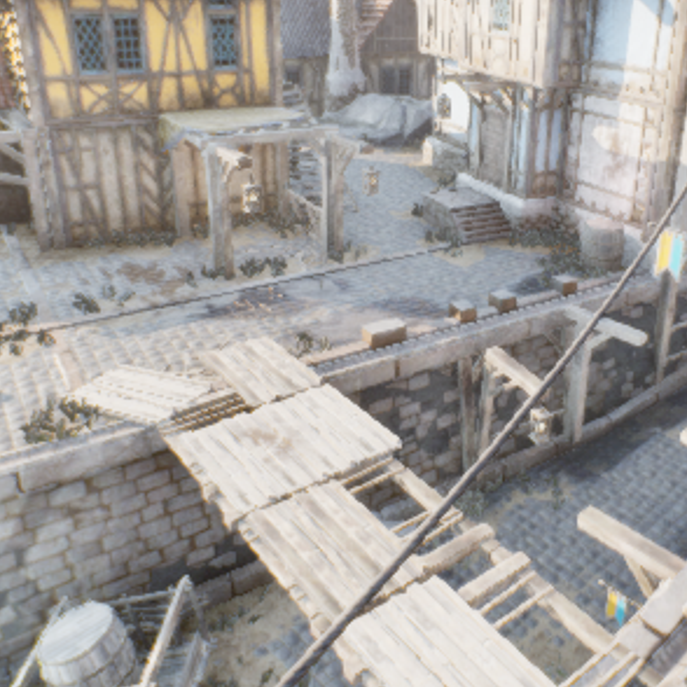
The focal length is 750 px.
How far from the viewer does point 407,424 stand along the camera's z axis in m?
14.3

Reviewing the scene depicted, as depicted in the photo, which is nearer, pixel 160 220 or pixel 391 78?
pixel 160 220

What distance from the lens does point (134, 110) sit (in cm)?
1806

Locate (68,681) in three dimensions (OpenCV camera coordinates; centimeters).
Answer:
(-321, 399, 1024)

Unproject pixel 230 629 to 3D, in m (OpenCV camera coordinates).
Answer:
(-1.63, 4.33, 12.60)

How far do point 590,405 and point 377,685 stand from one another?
417 inches

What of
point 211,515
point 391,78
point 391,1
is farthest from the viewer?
point 391,78

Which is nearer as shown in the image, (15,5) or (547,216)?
(15,5)

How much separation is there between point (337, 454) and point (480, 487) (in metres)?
5.56

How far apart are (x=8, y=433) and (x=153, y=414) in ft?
6.79

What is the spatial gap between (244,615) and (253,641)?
557mm

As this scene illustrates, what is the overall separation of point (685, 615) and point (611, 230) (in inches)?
402

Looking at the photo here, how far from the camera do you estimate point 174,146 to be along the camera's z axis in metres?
18.4

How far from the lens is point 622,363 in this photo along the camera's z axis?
54.9 ft

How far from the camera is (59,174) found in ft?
59.0

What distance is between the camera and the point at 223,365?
42.5 ft

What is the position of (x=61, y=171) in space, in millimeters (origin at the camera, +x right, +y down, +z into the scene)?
(-6342, -4083, 17986)

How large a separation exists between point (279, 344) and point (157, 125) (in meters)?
7.63

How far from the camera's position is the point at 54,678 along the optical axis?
10257 millimetres

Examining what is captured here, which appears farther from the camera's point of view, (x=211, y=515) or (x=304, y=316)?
(x=304, y=316)

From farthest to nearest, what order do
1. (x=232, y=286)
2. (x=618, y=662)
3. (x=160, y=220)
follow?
(x=160, y=220) > (x=232, y=286) > (x=618, y=662)

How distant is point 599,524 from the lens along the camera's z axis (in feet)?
30.6

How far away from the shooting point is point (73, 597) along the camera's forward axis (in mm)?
12230
